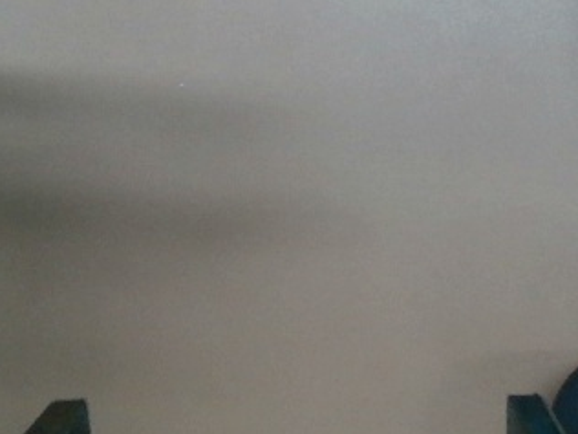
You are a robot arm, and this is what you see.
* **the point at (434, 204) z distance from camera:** 60.1 cm
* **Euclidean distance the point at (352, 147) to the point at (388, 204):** 5.9 cm
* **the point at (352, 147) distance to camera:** 59.0 cm
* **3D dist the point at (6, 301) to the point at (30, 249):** 5.3 cm
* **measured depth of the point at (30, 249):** 62.9 cm
